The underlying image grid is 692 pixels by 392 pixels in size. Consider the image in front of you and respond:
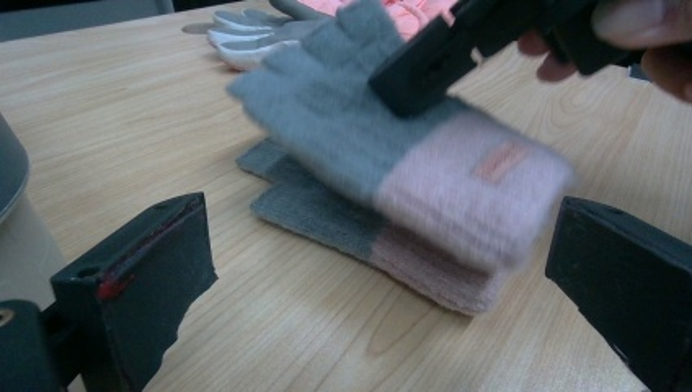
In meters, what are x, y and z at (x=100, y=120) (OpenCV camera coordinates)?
(-0.174, -0.054, 0.248)

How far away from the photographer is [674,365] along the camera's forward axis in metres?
0.062

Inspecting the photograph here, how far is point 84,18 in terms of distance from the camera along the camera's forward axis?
1.323m

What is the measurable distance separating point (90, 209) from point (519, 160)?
204mm

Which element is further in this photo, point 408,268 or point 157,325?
point 408,268

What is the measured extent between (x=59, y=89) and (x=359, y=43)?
0.851 ft

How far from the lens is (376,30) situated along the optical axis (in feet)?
0.597

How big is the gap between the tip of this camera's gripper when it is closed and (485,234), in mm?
41

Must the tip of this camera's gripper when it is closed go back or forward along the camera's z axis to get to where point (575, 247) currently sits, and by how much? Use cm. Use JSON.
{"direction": "back", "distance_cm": 3.5}

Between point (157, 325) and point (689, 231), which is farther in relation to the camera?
point (689, 231)

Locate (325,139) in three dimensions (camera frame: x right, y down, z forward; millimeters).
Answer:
(-8, -23, 147)

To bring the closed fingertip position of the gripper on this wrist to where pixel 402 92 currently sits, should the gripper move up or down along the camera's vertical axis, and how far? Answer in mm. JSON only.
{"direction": "up", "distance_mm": 51}

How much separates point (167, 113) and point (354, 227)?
0.181 meters

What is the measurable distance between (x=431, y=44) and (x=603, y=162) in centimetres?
17.5

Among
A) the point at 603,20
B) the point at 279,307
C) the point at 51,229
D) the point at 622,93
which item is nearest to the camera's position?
the point at 603,20

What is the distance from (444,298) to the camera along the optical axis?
13.9 centimetres

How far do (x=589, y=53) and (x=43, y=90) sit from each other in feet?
1.187

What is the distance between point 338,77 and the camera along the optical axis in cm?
16.8

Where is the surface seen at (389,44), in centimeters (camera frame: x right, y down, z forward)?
(2.2, -7.7, 18.0)

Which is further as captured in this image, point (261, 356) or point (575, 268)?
point (261, 356)

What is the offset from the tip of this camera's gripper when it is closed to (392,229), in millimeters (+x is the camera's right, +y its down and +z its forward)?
(11, 7, 46)

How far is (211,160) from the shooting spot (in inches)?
8.48

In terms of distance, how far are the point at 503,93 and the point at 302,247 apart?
9.56 inches

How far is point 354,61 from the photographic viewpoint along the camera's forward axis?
176mm

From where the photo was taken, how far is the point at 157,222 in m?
0.072

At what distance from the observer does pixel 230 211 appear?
18.2 cm

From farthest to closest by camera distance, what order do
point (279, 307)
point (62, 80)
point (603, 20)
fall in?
1. point (62, 80)
2. point (279, 307)
3. point (603, 20)
